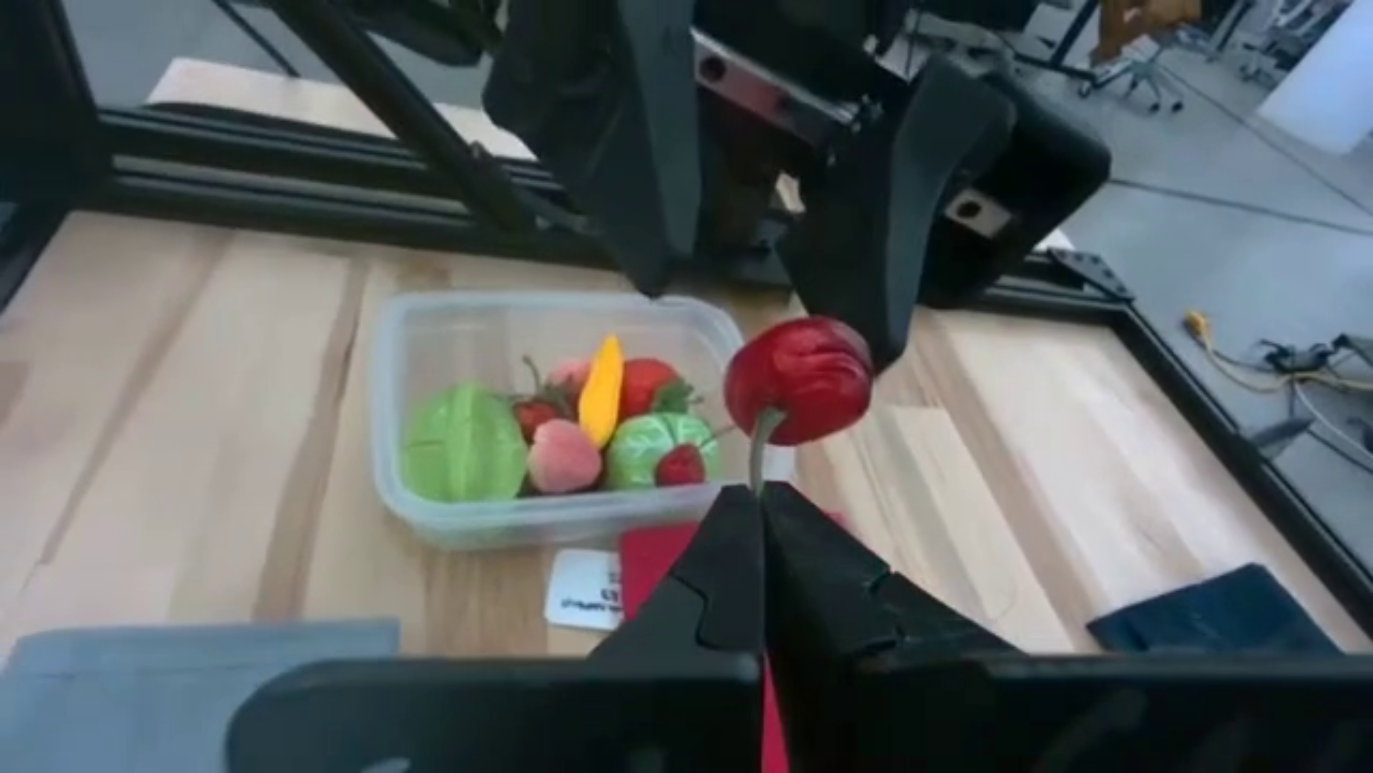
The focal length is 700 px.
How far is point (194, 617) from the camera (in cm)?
24.4
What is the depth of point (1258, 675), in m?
0.035
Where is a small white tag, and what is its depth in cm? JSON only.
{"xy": [584, 587], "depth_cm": 29.3}
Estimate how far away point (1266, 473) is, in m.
0.474
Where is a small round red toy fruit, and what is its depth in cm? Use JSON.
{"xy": [799, 372], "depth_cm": 11.5}
